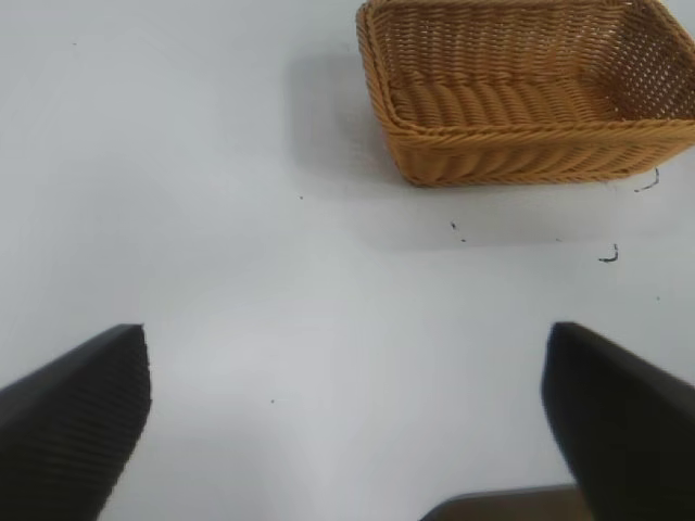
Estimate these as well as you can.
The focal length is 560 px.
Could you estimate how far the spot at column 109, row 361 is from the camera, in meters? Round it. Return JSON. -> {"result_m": 0.11}
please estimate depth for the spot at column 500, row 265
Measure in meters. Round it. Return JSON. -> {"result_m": 0.39}
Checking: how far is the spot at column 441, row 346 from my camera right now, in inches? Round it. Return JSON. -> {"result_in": 14}
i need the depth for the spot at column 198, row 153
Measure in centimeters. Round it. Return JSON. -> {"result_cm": 44}
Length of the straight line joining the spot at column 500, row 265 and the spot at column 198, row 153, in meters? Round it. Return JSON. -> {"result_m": 0.24}
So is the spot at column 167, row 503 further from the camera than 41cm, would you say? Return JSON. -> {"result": false}
